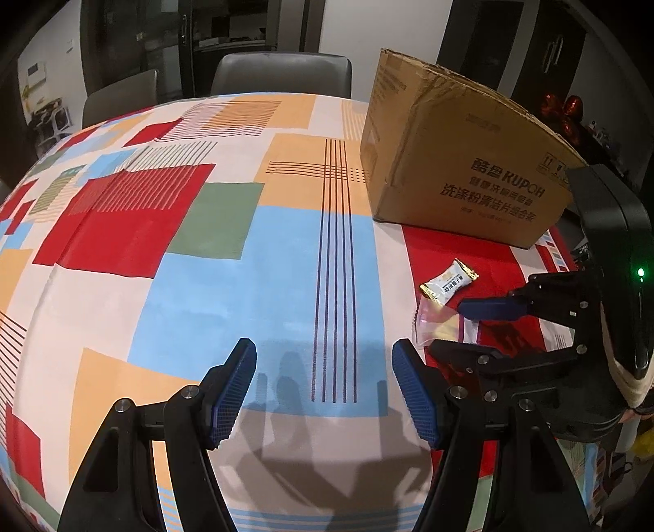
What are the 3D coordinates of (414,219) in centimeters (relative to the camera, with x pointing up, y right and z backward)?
(5.7, 8.8, -22.9)

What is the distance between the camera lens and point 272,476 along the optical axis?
11.1cm

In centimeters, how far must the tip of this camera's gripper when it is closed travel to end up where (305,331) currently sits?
3.8

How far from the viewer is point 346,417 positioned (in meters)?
0.14

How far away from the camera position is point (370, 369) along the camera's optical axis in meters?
0.16

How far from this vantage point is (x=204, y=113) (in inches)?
15.02

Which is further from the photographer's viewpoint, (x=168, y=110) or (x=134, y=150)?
(x=168, y=110)

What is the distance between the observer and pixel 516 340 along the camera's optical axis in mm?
177

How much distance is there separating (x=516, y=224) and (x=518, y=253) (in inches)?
2.00

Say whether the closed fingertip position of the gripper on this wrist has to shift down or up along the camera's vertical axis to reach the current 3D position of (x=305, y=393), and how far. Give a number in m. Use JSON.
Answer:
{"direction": "down", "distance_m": 0.036}

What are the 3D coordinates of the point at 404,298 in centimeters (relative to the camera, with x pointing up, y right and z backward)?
(-1.5, 6.3, -19.0)

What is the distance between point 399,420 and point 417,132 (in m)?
0.20

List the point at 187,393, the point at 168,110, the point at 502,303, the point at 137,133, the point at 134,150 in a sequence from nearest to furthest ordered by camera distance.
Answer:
the point at 187,393 < the point at 502,303 < the point at 134,150 < the point at 137,133 < the point at 168,110

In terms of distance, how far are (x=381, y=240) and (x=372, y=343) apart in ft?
0.32

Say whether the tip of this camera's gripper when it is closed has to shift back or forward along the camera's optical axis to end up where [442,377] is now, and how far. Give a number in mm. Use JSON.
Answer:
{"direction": "back", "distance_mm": 49}

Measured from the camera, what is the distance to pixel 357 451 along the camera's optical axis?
0.411ft

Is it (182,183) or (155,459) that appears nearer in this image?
(155,459)

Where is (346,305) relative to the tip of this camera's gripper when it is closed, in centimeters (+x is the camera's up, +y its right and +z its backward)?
(1.5, 1.6, -5.1)

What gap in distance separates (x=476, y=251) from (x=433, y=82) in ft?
0.59

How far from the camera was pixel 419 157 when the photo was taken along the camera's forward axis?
0.17 m

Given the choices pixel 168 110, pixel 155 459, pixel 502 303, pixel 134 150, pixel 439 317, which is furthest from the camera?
pixel 168 110

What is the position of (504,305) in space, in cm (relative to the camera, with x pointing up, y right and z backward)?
(-1.9, 12.8, -14.5)

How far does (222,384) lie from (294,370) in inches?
2.96

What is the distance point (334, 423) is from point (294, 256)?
0.13m

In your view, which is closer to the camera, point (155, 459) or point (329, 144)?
point (155, 459)

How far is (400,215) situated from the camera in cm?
22.5

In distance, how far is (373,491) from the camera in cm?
11.0
